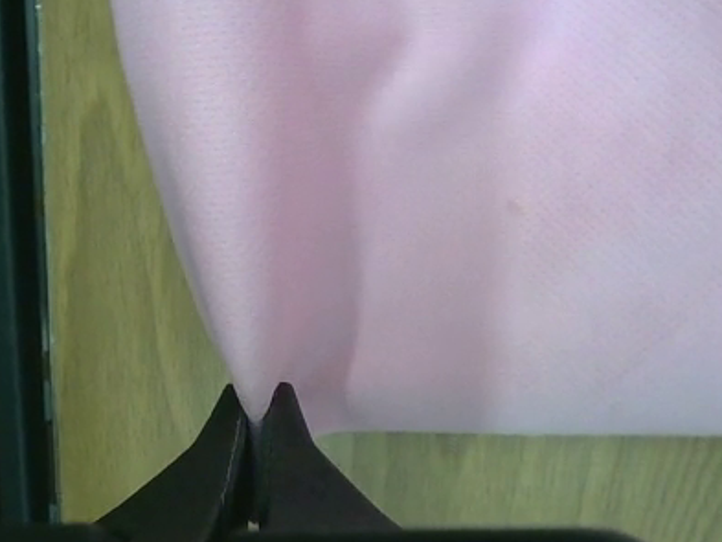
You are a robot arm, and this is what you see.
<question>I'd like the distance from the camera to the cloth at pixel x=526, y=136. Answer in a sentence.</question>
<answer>The cloth at pixel x=526, y=136 has a depth from the camera of 16.0 centimetres.</answer>
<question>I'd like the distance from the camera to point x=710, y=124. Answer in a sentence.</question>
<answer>Point x=710, y=124 has a depth from the camera of 15.4 centimetres.</answer>
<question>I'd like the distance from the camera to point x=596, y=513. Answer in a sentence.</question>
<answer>Point x=596, y=513 has a depth from the camera of 17.8 centimetres.</answer>
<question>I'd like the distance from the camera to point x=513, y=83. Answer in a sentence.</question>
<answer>Point x=513, y=83 has a depth from the camera of 15.8 centimetres.</answer>
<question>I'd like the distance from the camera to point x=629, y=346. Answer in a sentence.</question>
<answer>Point x=629, y=346 has a depth from the camera of 16.6 centimetres.</answer>
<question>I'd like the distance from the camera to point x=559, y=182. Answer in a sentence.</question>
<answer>Point x=559, y=182 has a depth from the camera of 16.1 centimetres.</answer>
